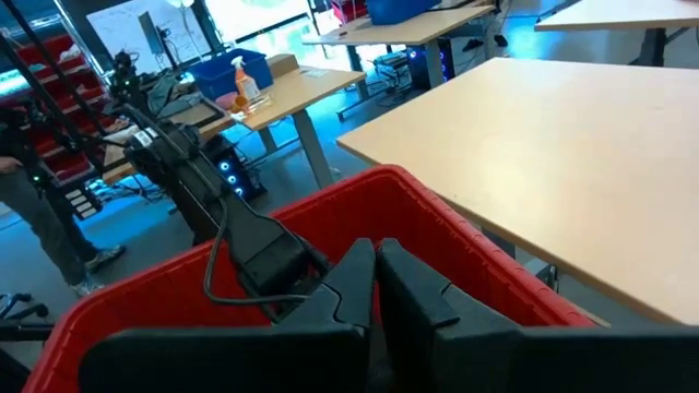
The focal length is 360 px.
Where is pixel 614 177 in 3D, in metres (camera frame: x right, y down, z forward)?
(0.499, -0.027, 0.658)

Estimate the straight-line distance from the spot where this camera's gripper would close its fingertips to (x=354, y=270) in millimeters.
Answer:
29

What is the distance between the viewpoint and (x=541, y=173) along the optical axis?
732 mm

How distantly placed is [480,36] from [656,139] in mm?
2683

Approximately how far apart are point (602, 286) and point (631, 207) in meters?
0.18

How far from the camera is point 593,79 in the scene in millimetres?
991

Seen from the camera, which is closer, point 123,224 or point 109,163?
point 109,163

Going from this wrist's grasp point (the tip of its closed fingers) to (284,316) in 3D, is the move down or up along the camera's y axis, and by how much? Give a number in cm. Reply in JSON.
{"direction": "down", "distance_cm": 9.9}

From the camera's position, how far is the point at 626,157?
69.2 centimetres

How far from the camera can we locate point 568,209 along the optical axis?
2.070ft

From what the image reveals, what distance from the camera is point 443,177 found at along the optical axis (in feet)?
2.70

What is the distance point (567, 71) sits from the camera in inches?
42.55

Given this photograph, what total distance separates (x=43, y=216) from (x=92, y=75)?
1.84 meters

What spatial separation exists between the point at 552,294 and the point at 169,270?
0.47 meters

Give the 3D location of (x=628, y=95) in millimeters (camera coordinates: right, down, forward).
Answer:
(695, -239, 871)

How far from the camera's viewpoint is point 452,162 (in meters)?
0.86

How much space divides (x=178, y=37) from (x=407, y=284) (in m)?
4.23

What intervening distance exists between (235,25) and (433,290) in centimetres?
459.5

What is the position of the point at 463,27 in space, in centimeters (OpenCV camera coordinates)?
(99.9, -141.6, 305.1)

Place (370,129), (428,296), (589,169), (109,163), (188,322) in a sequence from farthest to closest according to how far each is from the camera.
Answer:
(109,163), (370,129), (589,169), (188,322), (428,296)

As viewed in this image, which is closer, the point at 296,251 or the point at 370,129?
the point at 296,251

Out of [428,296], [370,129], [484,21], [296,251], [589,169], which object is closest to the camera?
[428,296]

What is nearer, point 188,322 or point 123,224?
point 188,322

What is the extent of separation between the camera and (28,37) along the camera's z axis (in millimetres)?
2755

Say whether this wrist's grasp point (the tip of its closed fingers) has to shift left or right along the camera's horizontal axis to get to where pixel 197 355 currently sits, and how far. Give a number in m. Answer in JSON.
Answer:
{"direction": "left", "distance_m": 0.025}

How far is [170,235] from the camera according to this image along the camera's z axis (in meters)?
2.63

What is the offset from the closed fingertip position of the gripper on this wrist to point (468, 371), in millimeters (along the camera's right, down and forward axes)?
(5, 5, -63)
